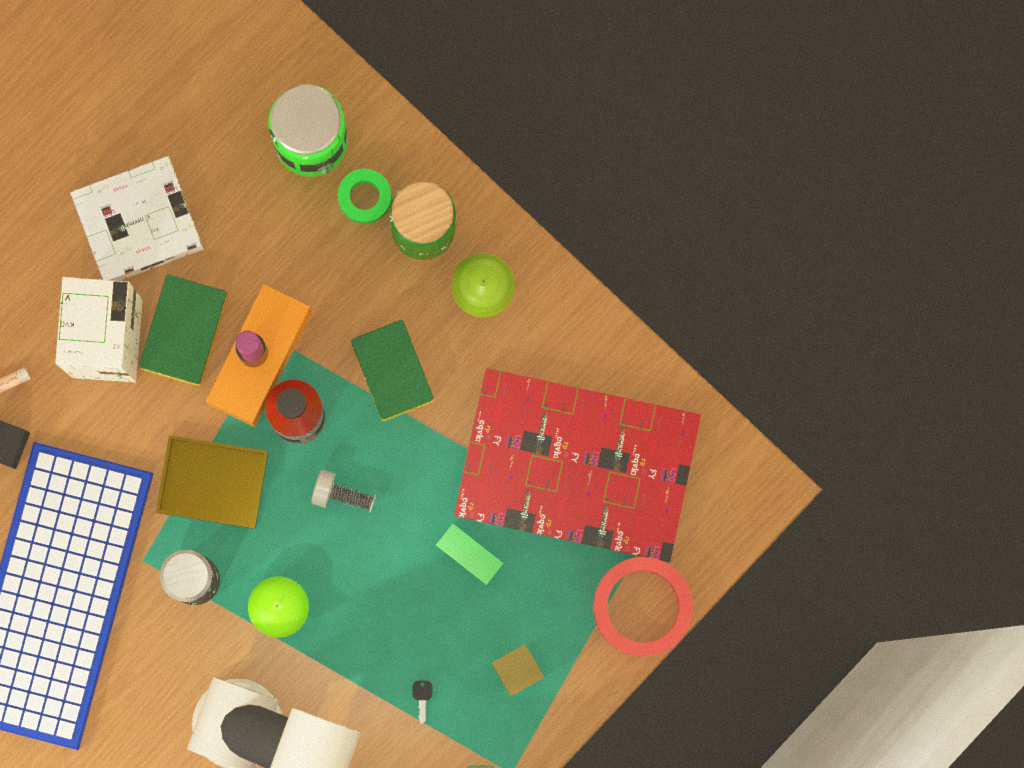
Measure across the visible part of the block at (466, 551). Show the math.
Real size ~ 6.7 cm
Edge pixels: (444, 534), (494, 574)
Size in the image = sqrt((494 - 444)**2 + (574 - 534)**2) = 64 px
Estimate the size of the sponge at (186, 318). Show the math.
Real size ~ 10.5 cm
Edge pixels: (169, 377), (197, 283)
Size in the image = sqrt((197 - 169)**2 + (377 - 283)**2) = 98 px
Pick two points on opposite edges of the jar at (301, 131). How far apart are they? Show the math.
Real size ~ 7.6 cm
Edge pixels: (271, 137), (344, 123)
Size in the image = sqrt((344 - 271)**2 + (137 - 123)**2) = 74 px
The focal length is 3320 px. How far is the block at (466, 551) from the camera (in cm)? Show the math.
Distance = focal length * real size / size in the image = 3320 * 6.7 / 64 = 347.6 cm
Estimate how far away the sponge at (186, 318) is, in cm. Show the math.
Distance = focal length * real size / size in the image = 3320 * 10.5 / 98 = 355.7 cm
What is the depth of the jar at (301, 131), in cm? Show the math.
Distance = focal length * real size / size in the image = 3320 * 7.6 / 74 = 341.0 cm
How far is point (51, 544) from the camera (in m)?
3.49
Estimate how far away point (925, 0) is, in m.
4.48
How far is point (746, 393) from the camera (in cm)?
442.3
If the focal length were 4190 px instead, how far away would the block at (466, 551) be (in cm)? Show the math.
Distance = focal length * real size / size in the image = 4190 * 6.7 / 64 = 438.6 cm
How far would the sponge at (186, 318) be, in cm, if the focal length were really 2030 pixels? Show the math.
Distance = focal length * real size / size in the image = 2030 * 10.5 / 98 = 217.5 cm
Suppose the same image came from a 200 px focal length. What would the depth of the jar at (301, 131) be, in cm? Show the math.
Distance = focal length * real size / size in the image = 200 * 7.6 / 74 = 20.5 cm
